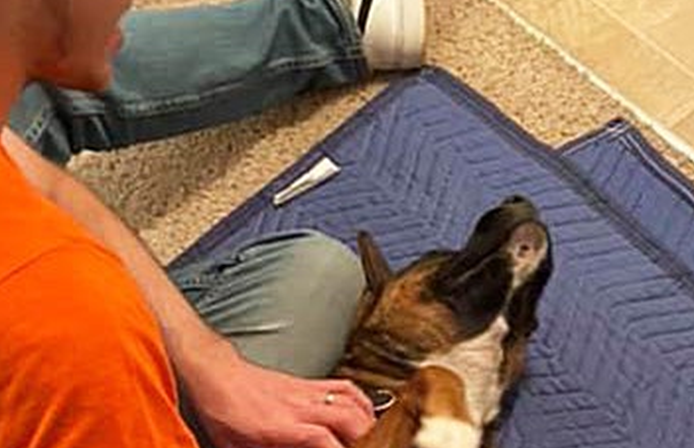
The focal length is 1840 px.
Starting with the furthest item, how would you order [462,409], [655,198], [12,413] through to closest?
[655,198], [462,409], [12,413]

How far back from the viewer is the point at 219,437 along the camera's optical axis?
1.56 meters

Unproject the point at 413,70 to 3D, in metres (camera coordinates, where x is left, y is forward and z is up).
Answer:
(-0.08, 2.13, 0.18)

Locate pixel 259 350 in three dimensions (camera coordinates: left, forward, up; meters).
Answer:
(0.08, 1.69, -0.12)

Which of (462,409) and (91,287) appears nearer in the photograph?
(91,287)

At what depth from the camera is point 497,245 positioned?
1723 millimetres

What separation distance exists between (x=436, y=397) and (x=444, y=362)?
77mm

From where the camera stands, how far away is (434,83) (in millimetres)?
2108

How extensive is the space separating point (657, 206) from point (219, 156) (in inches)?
19.8

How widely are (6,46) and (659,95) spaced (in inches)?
44.3

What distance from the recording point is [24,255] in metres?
1.03

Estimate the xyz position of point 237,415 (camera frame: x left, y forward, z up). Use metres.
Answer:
(0.09, 1.55, -0.16)

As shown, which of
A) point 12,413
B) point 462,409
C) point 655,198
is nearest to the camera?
point 12,413

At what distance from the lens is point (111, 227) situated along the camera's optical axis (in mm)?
1619

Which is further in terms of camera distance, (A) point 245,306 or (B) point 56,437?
(A) point 245,306

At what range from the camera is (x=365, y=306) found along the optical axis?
1740 mm

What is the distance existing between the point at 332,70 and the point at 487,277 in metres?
0.47

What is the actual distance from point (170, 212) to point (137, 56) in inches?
8.3

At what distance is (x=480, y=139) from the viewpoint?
2.04 m

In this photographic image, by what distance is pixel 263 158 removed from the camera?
6.91 feet

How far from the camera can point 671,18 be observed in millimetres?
2159

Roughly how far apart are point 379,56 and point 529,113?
184 mm
